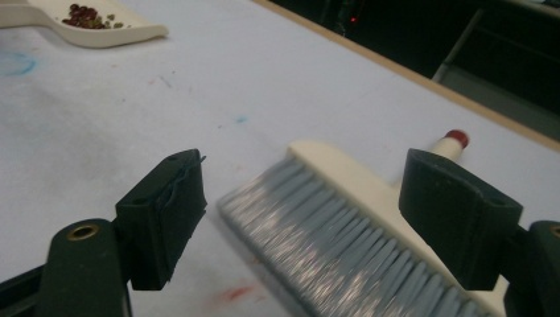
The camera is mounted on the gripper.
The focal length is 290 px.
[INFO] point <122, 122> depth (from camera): 22.3 centimeters
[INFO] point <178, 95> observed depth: 26.4 centimeters
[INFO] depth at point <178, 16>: 39.9 centimeters
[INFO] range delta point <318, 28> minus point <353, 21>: -132.6 centimeters
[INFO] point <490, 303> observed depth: 14.6 centimeters
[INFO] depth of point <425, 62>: 155.8 centimeters
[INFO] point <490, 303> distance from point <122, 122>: 26.4 centimeters
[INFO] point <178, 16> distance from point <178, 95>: 20.1 centimeters
